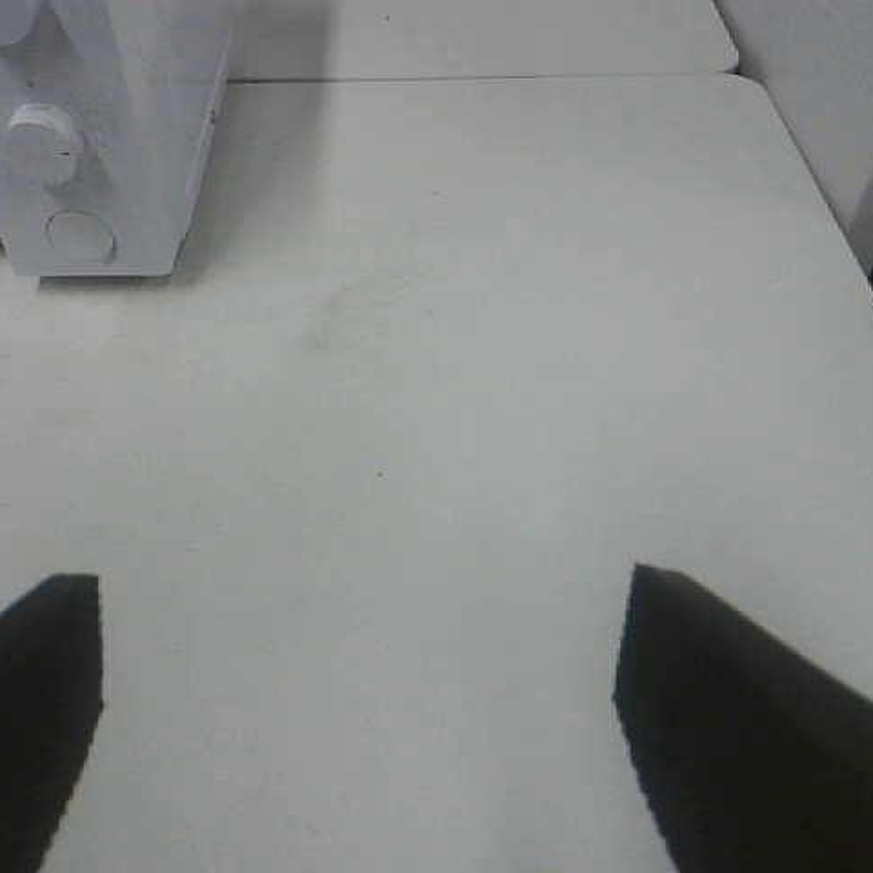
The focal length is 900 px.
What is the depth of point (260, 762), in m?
0.361
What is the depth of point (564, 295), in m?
0.536
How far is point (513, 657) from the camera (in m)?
0.387
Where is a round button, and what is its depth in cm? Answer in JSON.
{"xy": [46, 146], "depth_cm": 44.6}
